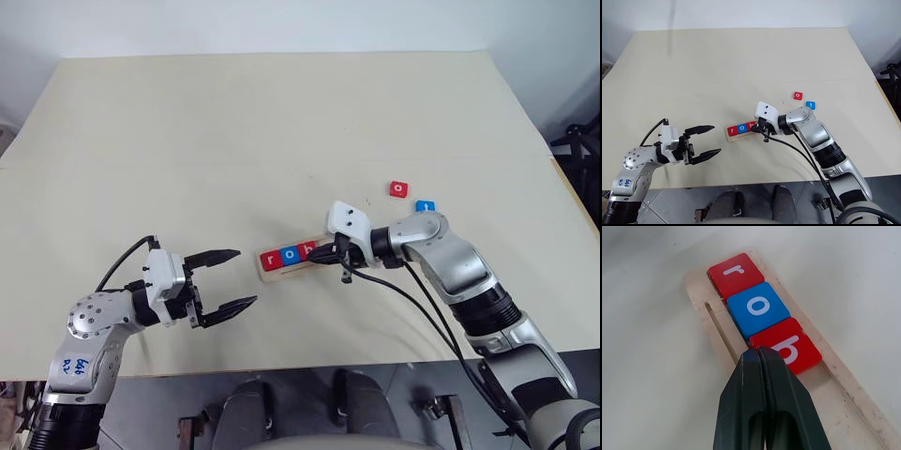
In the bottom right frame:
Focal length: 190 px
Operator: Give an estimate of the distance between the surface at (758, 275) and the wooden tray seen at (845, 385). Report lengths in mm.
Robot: 89 millimetres
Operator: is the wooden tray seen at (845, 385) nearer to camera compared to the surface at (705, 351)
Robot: Yes
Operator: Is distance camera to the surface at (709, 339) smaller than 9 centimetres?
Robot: No
